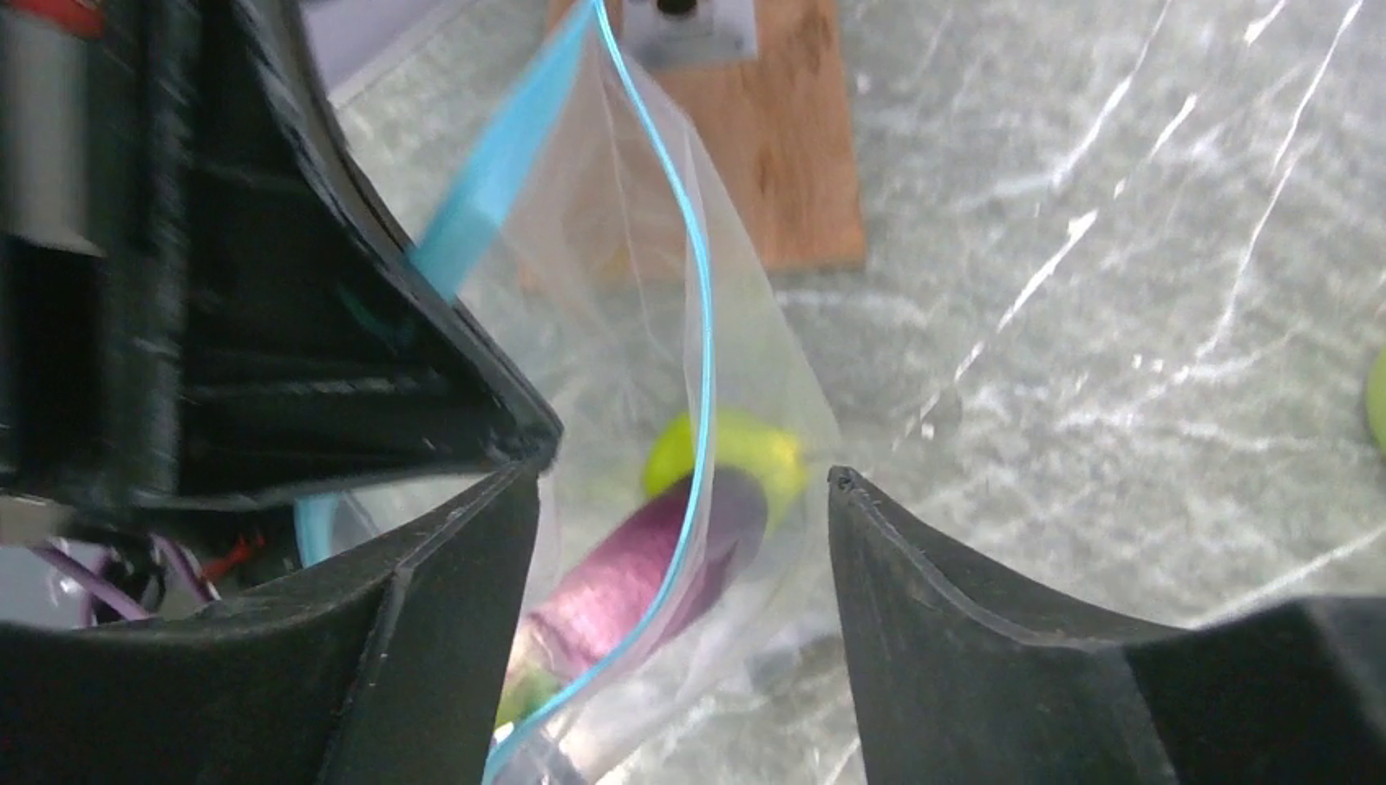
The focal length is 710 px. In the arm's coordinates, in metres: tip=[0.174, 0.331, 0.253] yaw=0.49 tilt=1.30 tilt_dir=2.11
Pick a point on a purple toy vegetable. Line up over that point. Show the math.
Purple toy vegetable: pixel (584, 620)
Going straight down, the gripper lands at: (778, 613)
Offset right in the picture ≈ -0.043 m
Offset up in the picture ≈ -0.021 m
Picture right, in the arm's axes = (cos(yaw), sin(yaw)) = (cos(0.49), sin(0.49)) = (0.882, 0.471)
Picture up, in the arm's axes = (-sin(yaw), cos(yaw)) = (-0.471, 0.882)
Move = offset right * picture right + offset up * picture up = -0.043 * (0.882, 0.471) + (-0.021) * (-0.471, 0.882) = (-0.028, -0.039) m
Target = tip + move = (0.174, 0.331) + (-0.028, -0.039) = (0.146, 0.292) m
Length of the move = sqrt((-0.028)^2 + (-0.039)^2) = 0.048 m
Lined up before the move (within 0.02 m)? 0.048 >= 0.02, so no
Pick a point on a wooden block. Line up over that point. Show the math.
Wooden block: pixel (767, 107)
Going straight down, the gripper lands at: (778, 613)
Offset right in the picture ≈ 0.006 m
Offset up in the picture ≈ 0.331 m
Picture right, in the arm's axes = (cos(yaw), sin(yaw)) = (cos(0.49), sin(0.49)) = (0.882, 0.471)
Picture up, in the arm's axes = (-sin(yaw), cos(yaw)) = (-0.471, 0.882)
Move = offset right * picture right + offset up * picture up = 0.006 * (0.882, 0.471) + 0.331 * (-0.471, 0.882) = (-0.151, 0.295) m
Target = tip + move = (0.174, 0.331) + (-0.151, 0.295) = (0.023, 0.626) m
Length of the move = sqrt((-0.151)^2 + 0.295^2) = 0.331 m
Lined up before the move (within 0.02 m)? 0.331 >= 0.02, so no
